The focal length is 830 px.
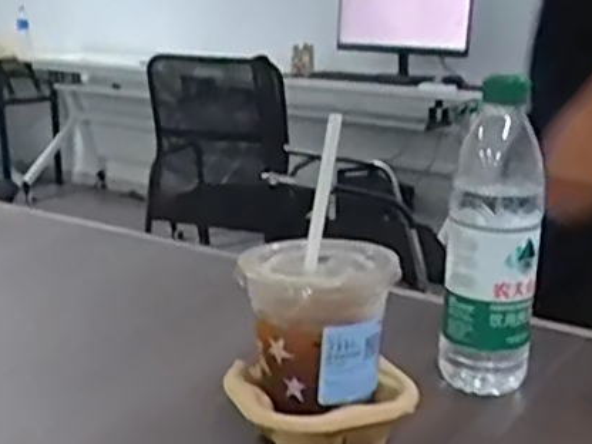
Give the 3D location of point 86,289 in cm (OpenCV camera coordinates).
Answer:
(-26.6, 8.6, 105.1)

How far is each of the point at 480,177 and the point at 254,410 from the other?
0.790 ft

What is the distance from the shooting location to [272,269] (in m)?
0.490

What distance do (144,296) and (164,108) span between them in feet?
5.339

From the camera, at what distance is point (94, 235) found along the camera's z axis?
40.18 inches

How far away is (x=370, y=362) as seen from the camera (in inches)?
19.48

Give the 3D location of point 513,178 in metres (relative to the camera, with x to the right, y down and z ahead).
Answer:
(0.152, -0.030, 0.581)

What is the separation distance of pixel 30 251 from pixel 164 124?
1569 millimetres

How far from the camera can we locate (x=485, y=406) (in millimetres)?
584

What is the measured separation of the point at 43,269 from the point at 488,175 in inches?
26.31

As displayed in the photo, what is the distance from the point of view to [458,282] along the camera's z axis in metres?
0.588

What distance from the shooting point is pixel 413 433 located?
2.006ft

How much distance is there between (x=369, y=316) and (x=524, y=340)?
0.163 meters

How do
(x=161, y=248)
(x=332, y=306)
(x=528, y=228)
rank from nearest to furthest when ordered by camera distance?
1. (x=332, y=306)
2. (x=528, y=228)
3. (x=161, y=248)

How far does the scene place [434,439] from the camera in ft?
1.984

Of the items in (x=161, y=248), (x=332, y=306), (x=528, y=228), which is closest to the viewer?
(x=332, y=306)

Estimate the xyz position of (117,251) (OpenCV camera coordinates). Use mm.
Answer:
(-218, 36, 1012)

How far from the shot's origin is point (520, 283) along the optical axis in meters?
0.574

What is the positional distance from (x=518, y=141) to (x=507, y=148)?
0.52 inches

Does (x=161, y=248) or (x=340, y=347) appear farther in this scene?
(x=161, y=248)

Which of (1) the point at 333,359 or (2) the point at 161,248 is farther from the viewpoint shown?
(2) the point at 161,248

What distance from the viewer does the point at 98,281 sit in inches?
40.98
